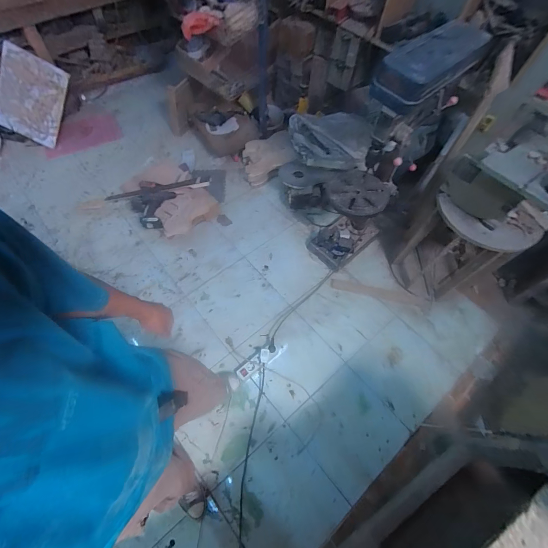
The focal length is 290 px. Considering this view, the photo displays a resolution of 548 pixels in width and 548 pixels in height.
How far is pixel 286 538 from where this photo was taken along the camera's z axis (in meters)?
0.99

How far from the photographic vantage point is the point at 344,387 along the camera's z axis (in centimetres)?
131.8

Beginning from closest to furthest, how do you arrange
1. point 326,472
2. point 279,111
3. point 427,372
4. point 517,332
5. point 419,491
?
point 419,491, point 326,472, point 427,372, point 517,332, point 279,111

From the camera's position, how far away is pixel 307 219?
1779 mm

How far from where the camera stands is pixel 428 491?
97.3 centimetres

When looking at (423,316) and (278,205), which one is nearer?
(423,316)

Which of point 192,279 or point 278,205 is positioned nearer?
point 192,279

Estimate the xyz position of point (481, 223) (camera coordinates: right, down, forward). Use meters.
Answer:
(0.826, -0.198, 1.181)

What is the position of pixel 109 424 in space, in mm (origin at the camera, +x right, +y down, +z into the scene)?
(-165, 151, 272)

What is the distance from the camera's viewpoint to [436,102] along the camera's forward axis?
42.45 inches

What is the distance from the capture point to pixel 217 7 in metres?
1.45

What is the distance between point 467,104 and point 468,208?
597mm

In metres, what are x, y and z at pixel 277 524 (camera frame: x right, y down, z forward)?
(0.013, 0.937, 1.021)

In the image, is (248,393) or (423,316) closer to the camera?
(248,393)

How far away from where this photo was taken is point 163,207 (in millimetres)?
1560

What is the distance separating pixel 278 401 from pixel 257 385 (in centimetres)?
12.0

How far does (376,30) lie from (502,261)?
137.3 centimetres

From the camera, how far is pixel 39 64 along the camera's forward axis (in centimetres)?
179.0

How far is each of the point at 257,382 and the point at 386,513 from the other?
0.66 metres

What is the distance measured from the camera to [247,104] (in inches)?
78.40

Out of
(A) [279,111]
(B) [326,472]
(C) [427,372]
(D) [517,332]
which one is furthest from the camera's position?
(A) [279,111]

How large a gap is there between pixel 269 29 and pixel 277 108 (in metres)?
0.47

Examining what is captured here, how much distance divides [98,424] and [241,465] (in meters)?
1.08
